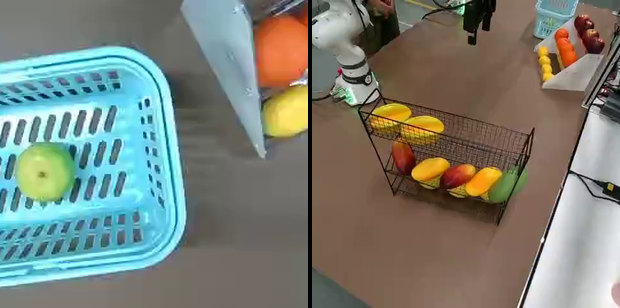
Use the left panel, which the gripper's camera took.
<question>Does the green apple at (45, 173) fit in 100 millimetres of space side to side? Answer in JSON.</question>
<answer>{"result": true}</answer>
